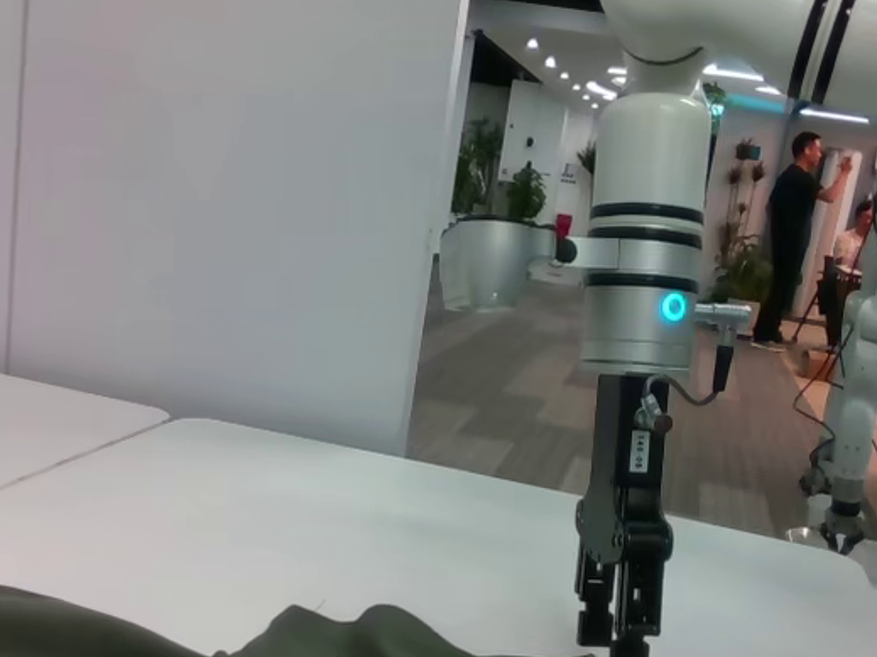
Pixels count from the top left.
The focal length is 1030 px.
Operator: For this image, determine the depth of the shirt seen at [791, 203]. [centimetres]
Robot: 508.3
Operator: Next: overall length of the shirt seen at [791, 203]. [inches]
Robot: 18.8
